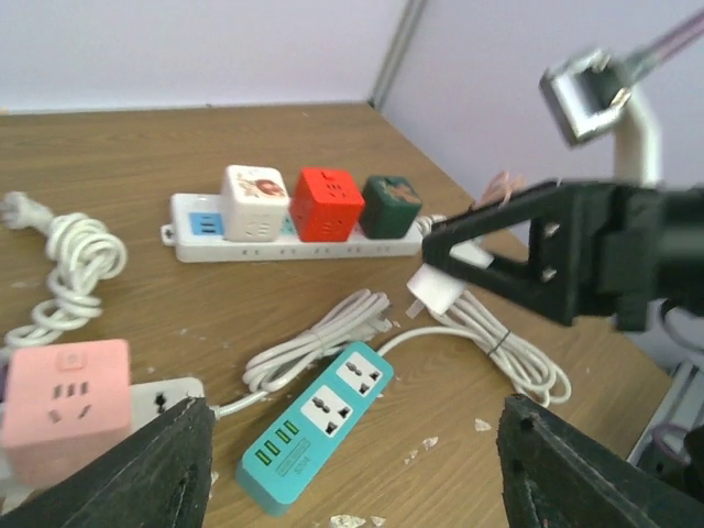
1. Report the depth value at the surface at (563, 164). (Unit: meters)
~0.677 meters
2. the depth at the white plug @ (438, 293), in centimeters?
~24.0 centimeters
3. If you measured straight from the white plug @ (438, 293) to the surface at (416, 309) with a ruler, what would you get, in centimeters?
~2.2 centimeters
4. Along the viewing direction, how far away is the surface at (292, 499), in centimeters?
~29.6 centimeters
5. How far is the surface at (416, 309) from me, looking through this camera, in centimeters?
~25.7 centimeters
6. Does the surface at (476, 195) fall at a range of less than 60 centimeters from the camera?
no
